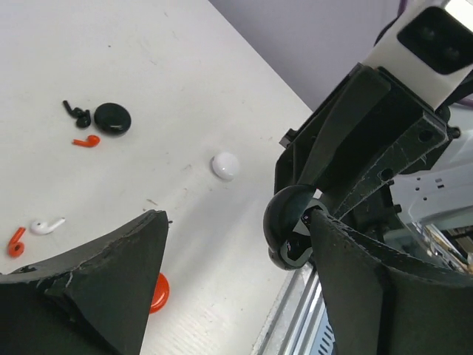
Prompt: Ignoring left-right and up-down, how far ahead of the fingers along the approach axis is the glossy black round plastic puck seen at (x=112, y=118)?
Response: About 23.7 cm along the axis.

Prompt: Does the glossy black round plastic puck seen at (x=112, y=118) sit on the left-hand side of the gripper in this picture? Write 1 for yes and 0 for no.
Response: 1

